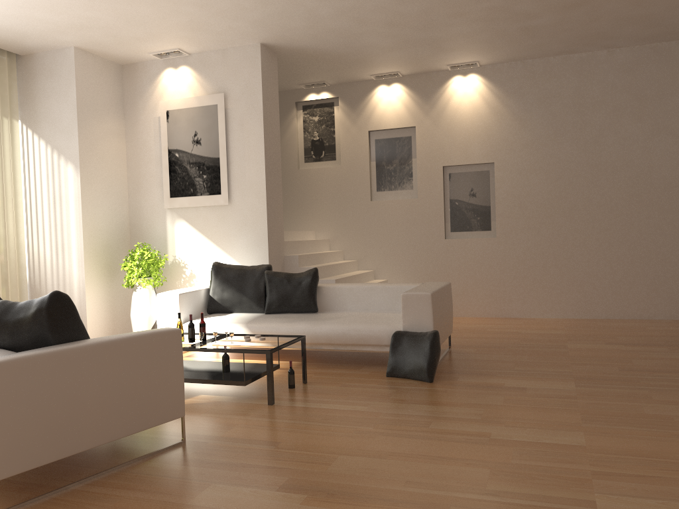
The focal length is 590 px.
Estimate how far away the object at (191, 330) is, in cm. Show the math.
Opposite edges: (191, 314), (191, 342)
Real span ≈ 24.5 cm
Apparent span = 342 − 314 = 28 px
Distance = focal length × real span / apparent span = 590 × 24.5 / 28 = 516.2 cm
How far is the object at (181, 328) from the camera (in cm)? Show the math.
Opposite edges: (178, 312), (182, 341)
Real span ≈ 25.2 cm
Apparent span = √((182 − 178)² + (341 − 312)²) = 29 px
Distance = focal length × real span / apparent span = 590 × 25.2 / 29 = 512.7 cm
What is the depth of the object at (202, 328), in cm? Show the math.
Opposite edges: (201, 312), (203, 344)
Real span ≈ 27.5 cm
Apparent span = √((203 − 201)² + (344 − 312)²) = 32 px
Distance = focal length × real span / apparent span = 590 × 27.5 / 32 = 507.0 cm
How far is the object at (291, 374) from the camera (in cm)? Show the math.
Opposite edges: (290, 360), (291, 388)
Real span ≈ 24.1 cm
Apparent span = √((291 − 290)² + (388 − 360)²) = 28 px
Distance = focal length × real span / apparent span = 590 × 24.1 / 28 = 507.8 cm
